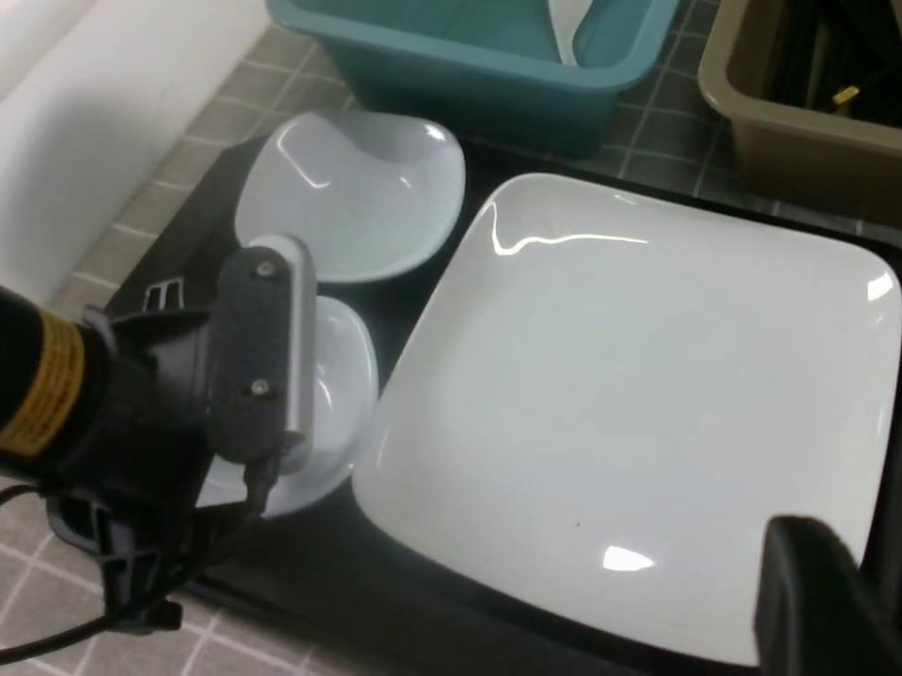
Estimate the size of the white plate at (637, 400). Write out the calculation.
Actual size ≈ 24.3 cm
Edge pixels: (401, 357), (880, 477)
Size in the image = √((880 − 401)² + (477 − 357)²) = 494 px
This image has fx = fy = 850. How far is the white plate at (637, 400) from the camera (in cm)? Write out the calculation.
Depth = focal length × actual size ÷ size in the image = 850 × 24.3 ÷ 494 = 41.8 cm
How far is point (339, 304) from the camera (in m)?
0.446
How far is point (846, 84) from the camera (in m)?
0.542
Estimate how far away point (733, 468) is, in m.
0.415
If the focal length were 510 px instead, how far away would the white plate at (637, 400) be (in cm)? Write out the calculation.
Depth = focal length × actual size ÷ size in the image = 510 × 24.3 ÷ 494 = 25.1 cm
